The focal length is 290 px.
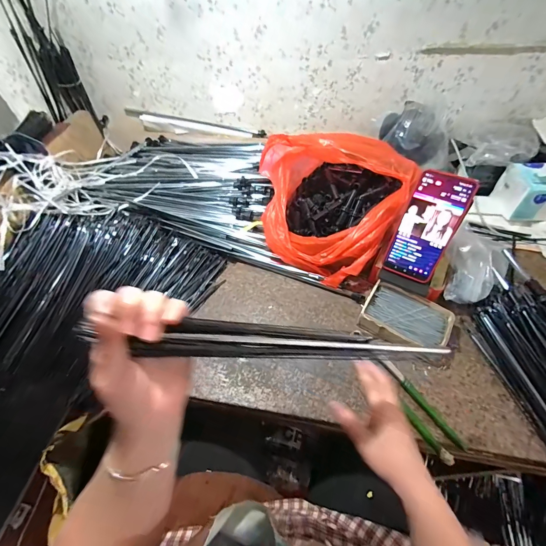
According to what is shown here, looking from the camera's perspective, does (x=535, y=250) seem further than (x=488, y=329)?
Yes

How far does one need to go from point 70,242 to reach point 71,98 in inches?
17.72

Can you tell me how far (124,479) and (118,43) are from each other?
844 millimetres

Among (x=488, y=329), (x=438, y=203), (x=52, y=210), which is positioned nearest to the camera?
(x=438, y=203)

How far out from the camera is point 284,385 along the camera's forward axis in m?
0.449

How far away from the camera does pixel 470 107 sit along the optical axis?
65.4 cm

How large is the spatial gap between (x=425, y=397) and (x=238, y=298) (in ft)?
1.115

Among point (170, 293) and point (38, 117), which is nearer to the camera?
point (170, 293)

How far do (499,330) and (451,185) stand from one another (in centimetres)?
24.8

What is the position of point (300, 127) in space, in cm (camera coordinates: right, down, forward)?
(7.1, -37.6, 74.8)

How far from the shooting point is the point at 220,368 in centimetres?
46.9

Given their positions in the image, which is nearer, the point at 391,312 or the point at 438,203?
the point at 438,203

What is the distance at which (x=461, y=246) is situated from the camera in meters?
0.492

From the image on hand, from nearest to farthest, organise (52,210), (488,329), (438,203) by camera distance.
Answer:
(438,203)
(488,329)
(52,210)

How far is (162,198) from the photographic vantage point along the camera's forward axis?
2.185 ft

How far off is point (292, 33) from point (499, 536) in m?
1.414

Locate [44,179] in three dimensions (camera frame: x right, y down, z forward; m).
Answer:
(-0.475, -0.194, 0.602)

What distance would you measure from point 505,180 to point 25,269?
3.121ft

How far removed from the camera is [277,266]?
58.5 cm

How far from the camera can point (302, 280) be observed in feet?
1.846

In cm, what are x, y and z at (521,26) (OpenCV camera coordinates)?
(45.2, -44.8, 52.8)

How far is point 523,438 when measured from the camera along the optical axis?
39.2 cm

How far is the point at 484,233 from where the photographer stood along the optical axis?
601mm
